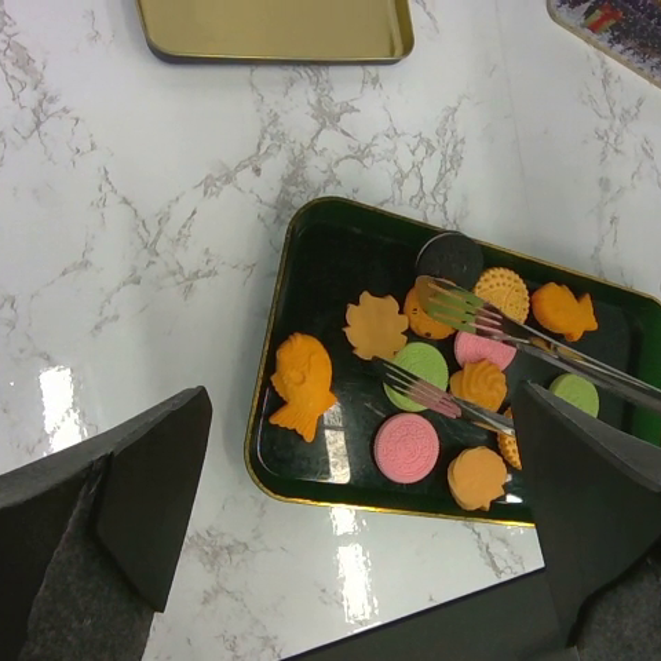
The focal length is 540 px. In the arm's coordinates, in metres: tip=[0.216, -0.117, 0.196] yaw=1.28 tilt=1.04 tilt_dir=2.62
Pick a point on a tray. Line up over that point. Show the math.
Tray: at (294, 30)
Going straight down, the gripper lands at: (258, 398)
Offset right in the image ≈ 0.021 m
Offset up in the image ≈ 0.235 m
Image right, in the arm's axes = (cos(yaw), sin(yaw)) = (cos(1.28), sin(1.28)) = (0.287, 0.958)
Image up, in the arm's axes = (-sin(yaw), cos(yaw)) = (-0.958, 0.287)
Move = offset right × image right + offset up × image up = 0.021 × (0.287, 0.958) + 0.235 × (-0.958, 0.287) = (-0.219, 0.088) m
Target = tip + move = (0.216, -0.117) + (-0.219, 0.088) = (-0.003, -0.029) m
Length of the move = √((-0.219)² + 0.088²) = 0.236 m
Lined up already (within 0.02 m)? 0.236 ≥ 0.02, so no
